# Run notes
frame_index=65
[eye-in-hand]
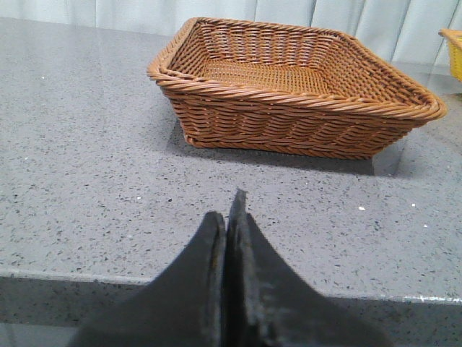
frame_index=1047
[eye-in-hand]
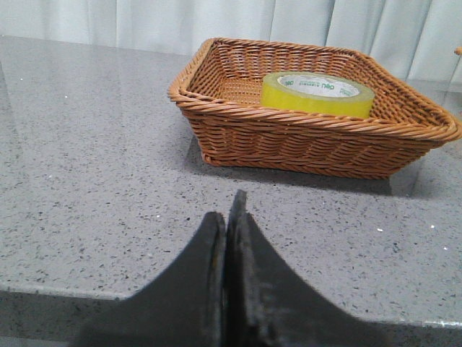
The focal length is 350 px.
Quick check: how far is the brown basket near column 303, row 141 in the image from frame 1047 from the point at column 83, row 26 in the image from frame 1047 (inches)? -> 24.7 inches.
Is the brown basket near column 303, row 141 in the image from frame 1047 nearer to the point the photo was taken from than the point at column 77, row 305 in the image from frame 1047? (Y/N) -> N.
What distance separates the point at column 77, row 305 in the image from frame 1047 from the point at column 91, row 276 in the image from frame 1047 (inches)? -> 0.6 inches.
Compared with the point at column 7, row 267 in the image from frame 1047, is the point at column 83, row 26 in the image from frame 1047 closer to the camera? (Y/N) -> N.
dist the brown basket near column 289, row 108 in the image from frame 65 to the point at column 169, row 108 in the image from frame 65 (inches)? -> 6.6 inches.
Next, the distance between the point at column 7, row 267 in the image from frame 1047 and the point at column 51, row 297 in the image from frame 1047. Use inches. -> 1.3 inches.
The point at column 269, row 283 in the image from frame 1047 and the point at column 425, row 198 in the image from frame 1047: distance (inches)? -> 11.1 inches.
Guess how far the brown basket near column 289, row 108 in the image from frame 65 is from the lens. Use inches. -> 10.4 inches.
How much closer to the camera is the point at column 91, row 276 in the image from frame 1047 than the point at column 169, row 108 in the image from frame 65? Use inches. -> 7.6 inches.
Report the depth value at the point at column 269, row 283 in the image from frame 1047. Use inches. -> 2.8 inches.
